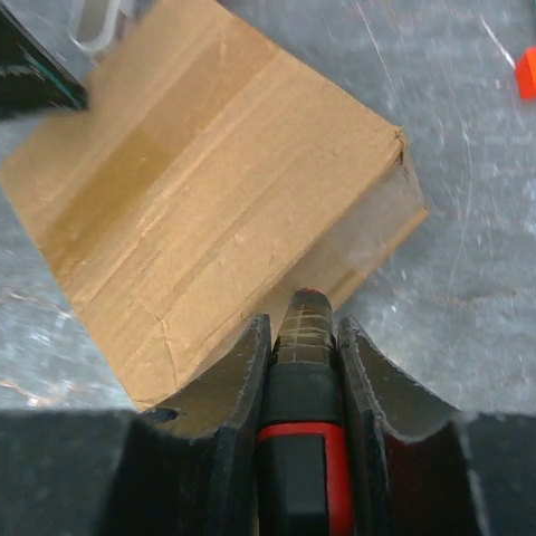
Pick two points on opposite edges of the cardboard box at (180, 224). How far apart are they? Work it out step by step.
Actual size ≈ 16.3 cm
Endpoints: (84, 324), (323, 77)
Size in pixels = √((323 - 84)² + (324 - 77)²) = 344 px
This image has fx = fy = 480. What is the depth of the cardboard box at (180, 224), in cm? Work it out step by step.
Distance from the camera = focal length · actual size / size in pixels = 480 · 16.3 / 344 = 22.7 cm
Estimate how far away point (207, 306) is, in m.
0.21
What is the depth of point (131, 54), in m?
0.28
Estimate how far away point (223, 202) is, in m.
0.22
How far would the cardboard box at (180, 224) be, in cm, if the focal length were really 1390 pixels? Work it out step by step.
Distance from the camera = focal length · actual size / size in pixels = 1390 · 16.3 / 344 = 65.9 cm
